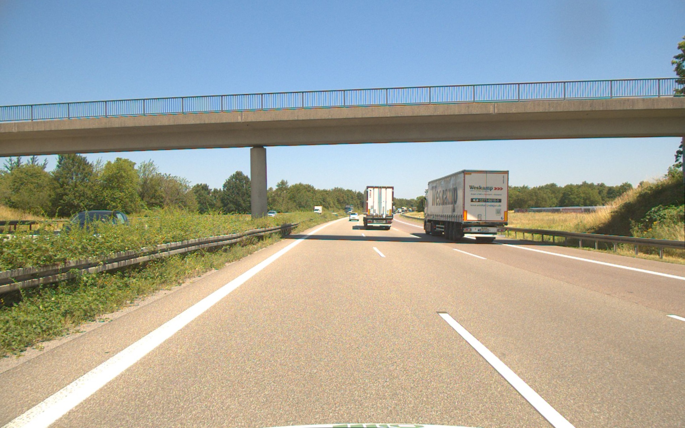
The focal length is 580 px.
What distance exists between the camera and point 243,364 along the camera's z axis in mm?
5872

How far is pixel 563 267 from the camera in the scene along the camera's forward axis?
57.9 feet

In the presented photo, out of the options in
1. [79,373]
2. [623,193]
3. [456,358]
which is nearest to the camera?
[79,373]

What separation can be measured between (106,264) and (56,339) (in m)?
4.06

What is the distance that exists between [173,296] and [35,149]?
31996mm

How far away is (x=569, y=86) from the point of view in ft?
101

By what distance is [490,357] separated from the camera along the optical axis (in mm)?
6192

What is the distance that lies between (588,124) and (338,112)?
14176mm

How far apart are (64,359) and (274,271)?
898 cm

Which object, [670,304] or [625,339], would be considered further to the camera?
[670,304]

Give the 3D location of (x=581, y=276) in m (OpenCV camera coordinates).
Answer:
(6.05, 1.63, 14.95)

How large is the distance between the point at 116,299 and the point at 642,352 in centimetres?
759

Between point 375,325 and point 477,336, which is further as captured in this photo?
point 375,325

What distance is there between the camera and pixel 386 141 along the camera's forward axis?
115ft

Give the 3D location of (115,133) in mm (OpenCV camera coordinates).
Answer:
(-14480, -4583, 35876)

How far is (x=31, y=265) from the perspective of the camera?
8619 millimetres

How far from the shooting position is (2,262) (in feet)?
25.0

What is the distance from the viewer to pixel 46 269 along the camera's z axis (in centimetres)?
885

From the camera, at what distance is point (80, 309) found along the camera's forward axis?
26.3ft

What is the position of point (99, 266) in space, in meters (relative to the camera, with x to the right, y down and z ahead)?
(-4.51, 0.97, 10.47)

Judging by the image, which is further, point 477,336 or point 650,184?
point 650,184

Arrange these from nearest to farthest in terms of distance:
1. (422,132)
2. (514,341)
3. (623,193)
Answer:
(514,341), (422,132), (623,193)

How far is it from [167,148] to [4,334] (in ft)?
104
